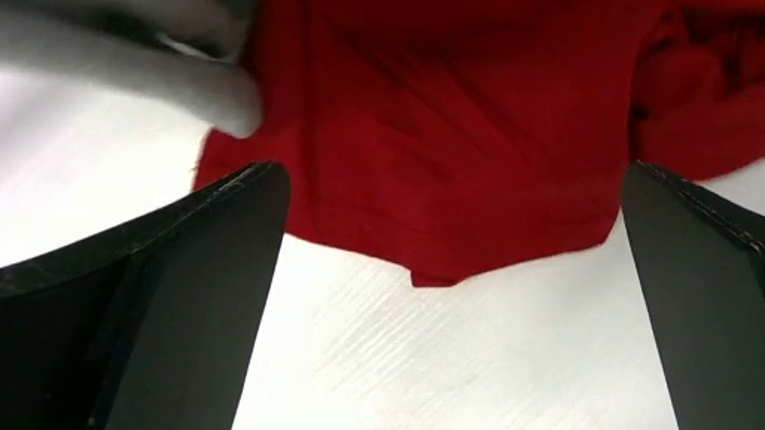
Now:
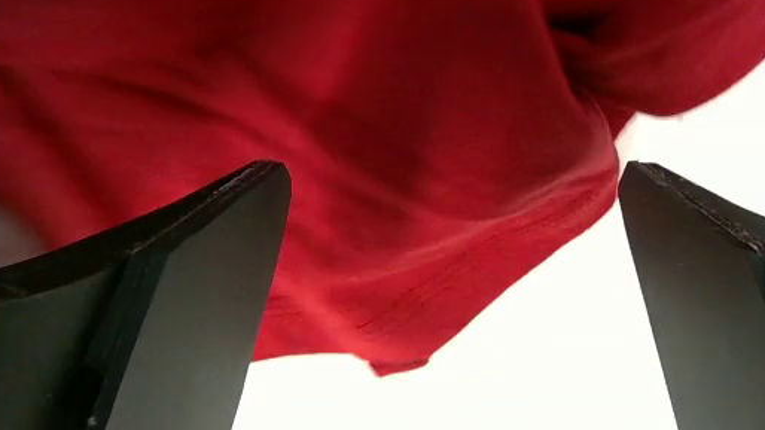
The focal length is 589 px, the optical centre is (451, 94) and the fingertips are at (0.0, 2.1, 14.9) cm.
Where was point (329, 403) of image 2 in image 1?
[369, 295]
